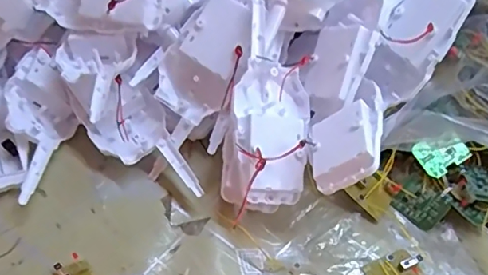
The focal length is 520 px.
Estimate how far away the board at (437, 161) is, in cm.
43.1
